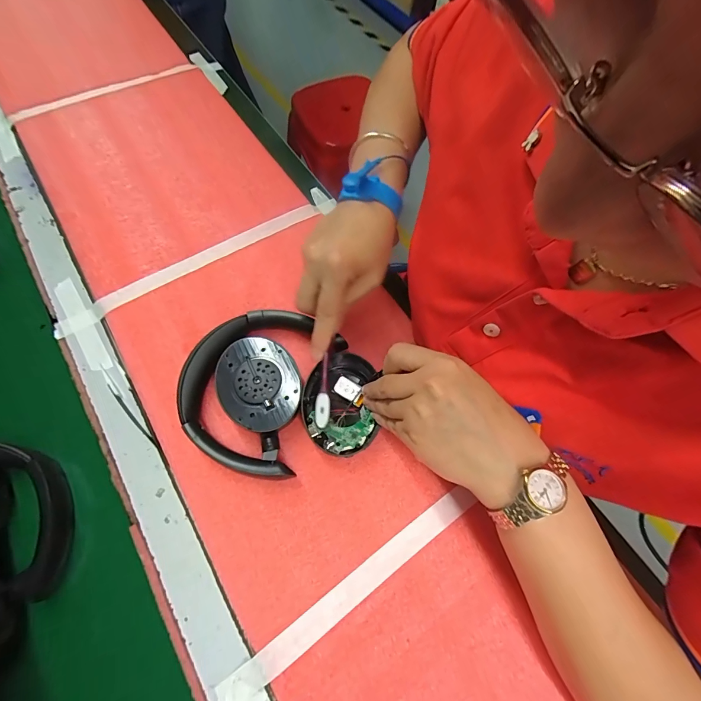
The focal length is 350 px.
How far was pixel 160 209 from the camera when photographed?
40.7 centimetres

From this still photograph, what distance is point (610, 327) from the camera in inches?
6.84

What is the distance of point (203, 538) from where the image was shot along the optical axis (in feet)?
0.912

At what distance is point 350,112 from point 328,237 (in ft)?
2.774

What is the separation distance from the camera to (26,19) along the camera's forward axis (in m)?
0.604

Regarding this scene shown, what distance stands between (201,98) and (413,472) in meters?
0.559

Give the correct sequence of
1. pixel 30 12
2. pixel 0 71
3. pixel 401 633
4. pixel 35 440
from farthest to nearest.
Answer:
pixel 0 71 → pixel 30 12 → pixel 35 440 → pixel 401 633

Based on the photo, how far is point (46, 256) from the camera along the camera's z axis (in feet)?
1.250

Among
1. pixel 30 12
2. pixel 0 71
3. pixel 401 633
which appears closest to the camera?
pixel 401 633

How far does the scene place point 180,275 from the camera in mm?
377

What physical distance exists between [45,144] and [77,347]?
0.285m

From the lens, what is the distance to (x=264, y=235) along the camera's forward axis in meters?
0.406

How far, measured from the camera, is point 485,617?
0.871 feet

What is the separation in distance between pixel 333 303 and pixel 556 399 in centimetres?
17.7

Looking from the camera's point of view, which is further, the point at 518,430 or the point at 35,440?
the point at 35,440

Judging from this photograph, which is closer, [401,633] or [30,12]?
[401,633]

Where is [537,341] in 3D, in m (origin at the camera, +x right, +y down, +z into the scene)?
(0.127, -0.006, 0.235)

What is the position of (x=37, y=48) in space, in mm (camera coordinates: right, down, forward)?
(-598, -577, 664)

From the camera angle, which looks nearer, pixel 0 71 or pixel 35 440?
pixel 35 440

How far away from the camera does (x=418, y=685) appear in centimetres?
24.7

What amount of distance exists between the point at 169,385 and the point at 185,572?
0.157 m

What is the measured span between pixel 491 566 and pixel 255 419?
0.225 m

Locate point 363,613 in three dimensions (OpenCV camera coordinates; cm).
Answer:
(1.0, 19.8, 26.2)
